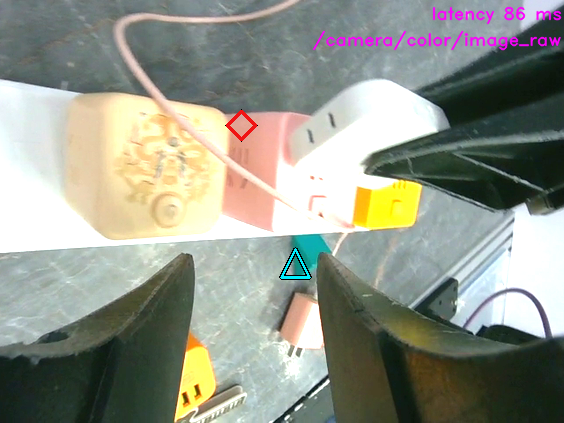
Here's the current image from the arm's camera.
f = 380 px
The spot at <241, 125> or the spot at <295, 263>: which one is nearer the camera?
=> In the comparison between the spot at <241, 125> and the spot at <295, 263>, the closer to the camera is the spot at <241, 125>.
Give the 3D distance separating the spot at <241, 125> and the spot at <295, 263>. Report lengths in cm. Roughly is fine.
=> The distance from the spot at <241, 125> to the spot at <295, 263> is 18 cm.
